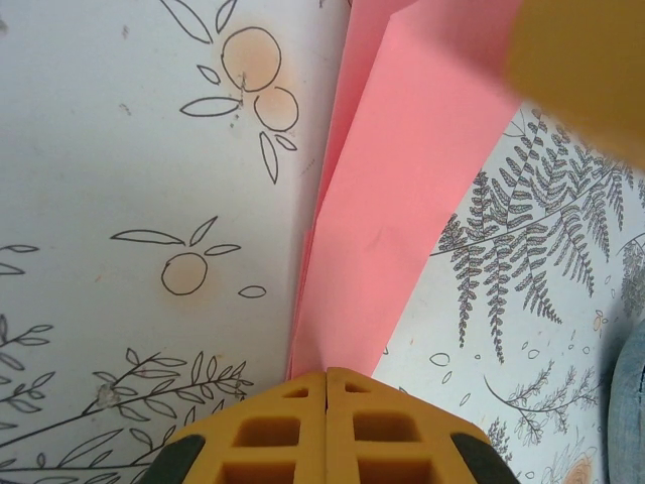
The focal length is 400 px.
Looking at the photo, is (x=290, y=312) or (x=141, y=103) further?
(x=290, y=312)

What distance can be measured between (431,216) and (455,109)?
29mm

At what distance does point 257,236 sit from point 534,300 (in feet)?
0.394

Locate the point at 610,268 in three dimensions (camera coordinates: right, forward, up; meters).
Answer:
(0.140, 0.189, -0.013)

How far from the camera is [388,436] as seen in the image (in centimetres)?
7.2

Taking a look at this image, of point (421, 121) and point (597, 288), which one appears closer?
point (421, 121)

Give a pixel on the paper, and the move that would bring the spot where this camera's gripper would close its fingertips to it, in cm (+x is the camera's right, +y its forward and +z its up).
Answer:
(388,203), offset (1.5, 0.4, 4.4)

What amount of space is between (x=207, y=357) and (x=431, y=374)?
73 millimetres

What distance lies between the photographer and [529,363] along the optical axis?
155 millimetres

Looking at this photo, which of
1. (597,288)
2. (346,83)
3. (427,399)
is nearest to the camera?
(346,83)

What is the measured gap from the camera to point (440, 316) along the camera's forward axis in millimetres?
119

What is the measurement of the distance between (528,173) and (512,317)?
0.051 metres

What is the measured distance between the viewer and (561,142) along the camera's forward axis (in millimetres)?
145

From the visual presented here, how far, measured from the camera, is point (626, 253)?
19.7cm

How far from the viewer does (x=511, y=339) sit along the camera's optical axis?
144mm

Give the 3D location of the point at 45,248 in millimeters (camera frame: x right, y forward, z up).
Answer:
(-42, 61, -1)

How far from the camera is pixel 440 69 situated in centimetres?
10.1

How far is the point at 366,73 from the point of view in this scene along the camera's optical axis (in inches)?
3.46
